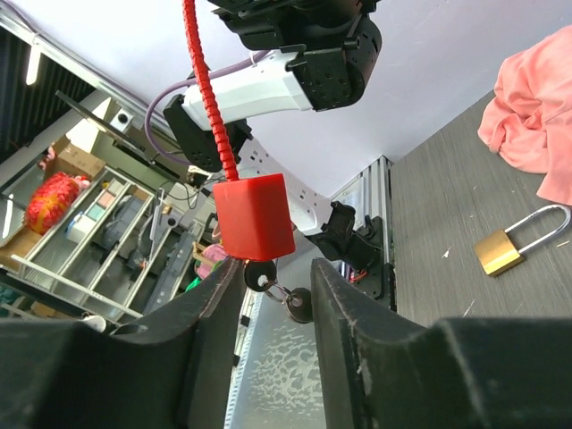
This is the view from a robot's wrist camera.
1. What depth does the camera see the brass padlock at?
Roughly 44.6cm
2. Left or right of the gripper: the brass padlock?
Right
